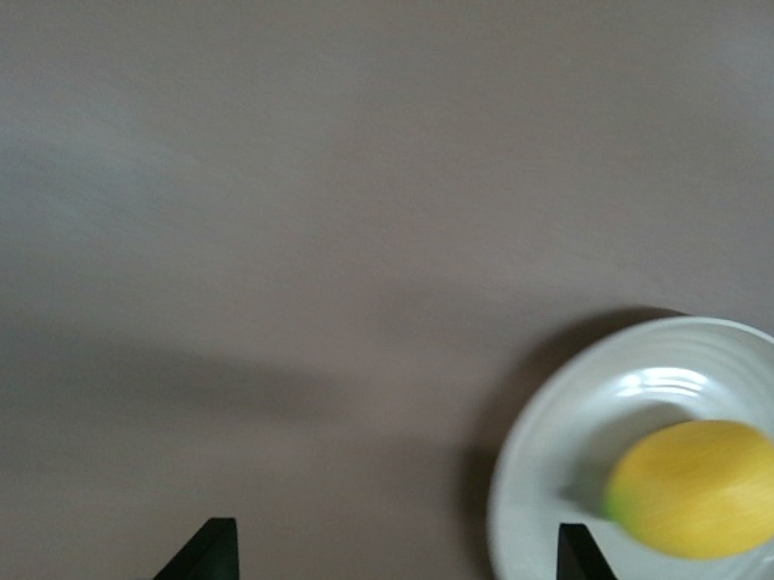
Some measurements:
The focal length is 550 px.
<question>What is the remaining forward travel for the fingers to reach the lemon at (703, 486) (cm)? Digits only.</question>
<answer>6.9</answer>
<question>Is the target, the lemon at (703, 486), left or right of where the fingers are?</question>
<answer>right</answer>
